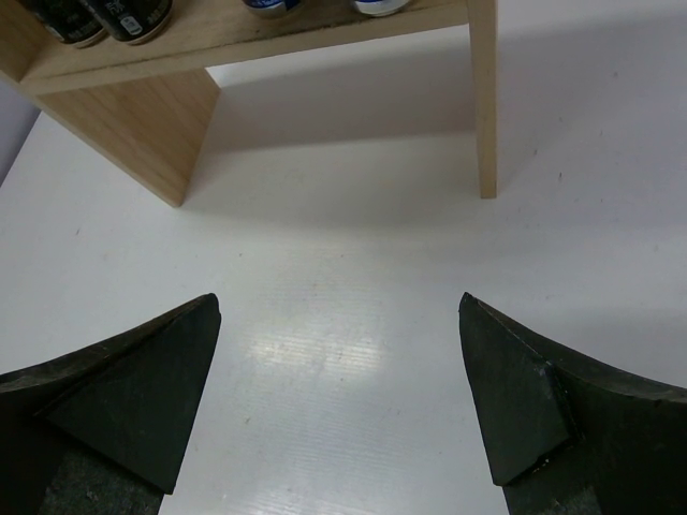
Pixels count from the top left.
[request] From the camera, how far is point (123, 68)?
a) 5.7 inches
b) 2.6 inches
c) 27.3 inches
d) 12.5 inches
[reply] d
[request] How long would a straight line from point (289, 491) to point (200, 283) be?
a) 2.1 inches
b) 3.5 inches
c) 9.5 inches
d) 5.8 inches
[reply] c
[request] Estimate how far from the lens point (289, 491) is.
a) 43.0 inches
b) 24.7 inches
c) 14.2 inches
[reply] c
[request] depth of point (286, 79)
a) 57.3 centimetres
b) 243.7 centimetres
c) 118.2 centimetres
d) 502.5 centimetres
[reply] a
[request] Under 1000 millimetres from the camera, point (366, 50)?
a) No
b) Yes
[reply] b
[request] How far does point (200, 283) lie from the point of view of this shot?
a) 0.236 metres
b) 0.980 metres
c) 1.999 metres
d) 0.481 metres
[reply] d
